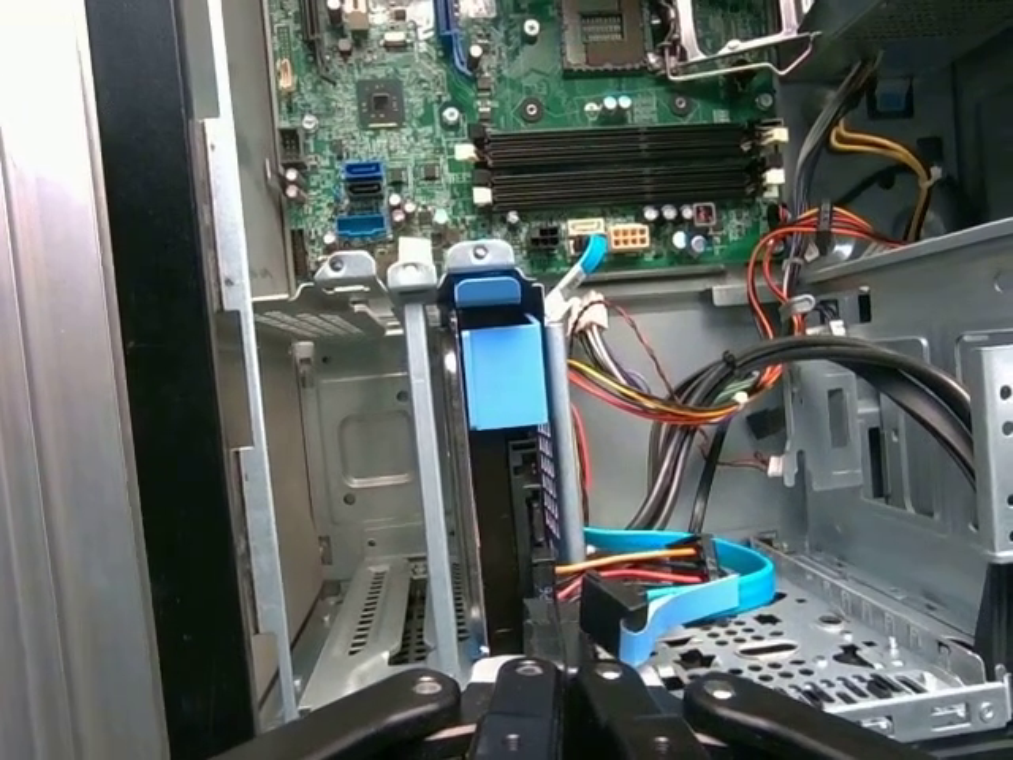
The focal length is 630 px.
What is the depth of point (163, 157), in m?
0.140
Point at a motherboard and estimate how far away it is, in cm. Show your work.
Location: (526, 122)
Edge pixels: (279, 139), (768, 133)
Apparent span = √((768 - 279)² + (139 - 133)²) = 489 px
Real span ≈ 23.7 cm
Distance = focal length · real span / apparent span = 630 · 23.7 / 489 = 30.5 cm
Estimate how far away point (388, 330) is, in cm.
30.3
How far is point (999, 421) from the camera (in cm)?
17.6
